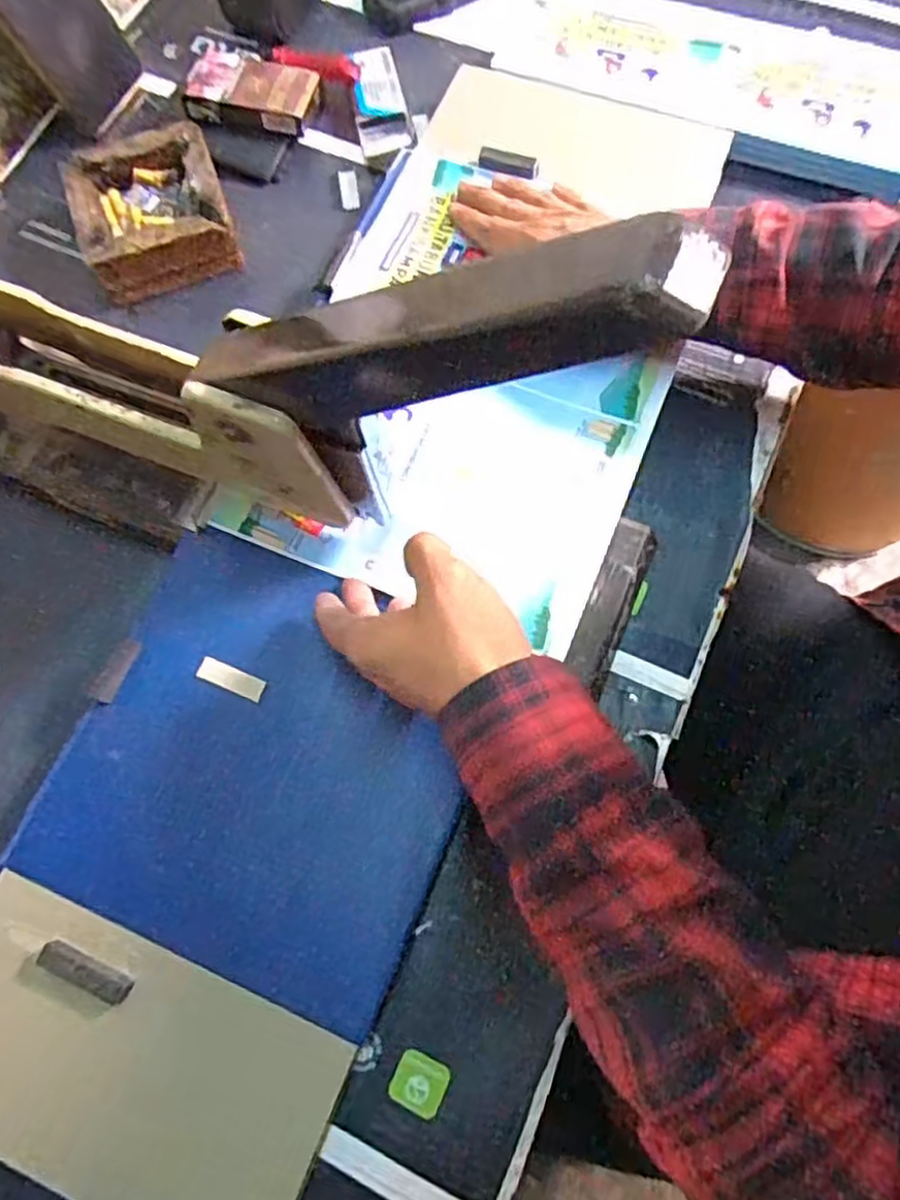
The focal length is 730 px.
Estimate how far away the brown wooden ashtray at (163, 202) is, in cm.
50.0
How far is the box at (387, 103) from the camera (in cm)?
54.1
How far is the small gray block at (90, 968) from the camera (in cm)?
35.1
